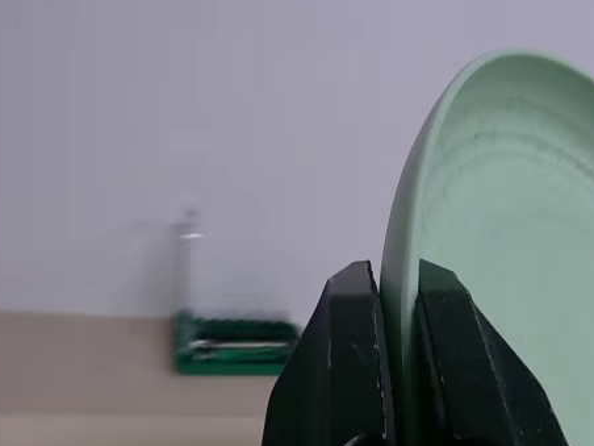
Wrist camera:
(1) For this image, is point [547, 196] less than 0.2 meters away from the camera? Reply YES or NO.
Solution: YES
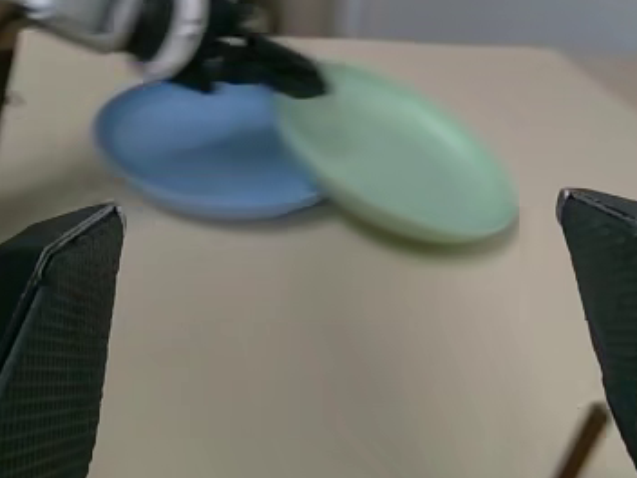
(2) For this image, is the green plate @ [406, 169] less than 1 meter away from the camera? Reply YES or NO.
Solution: YES
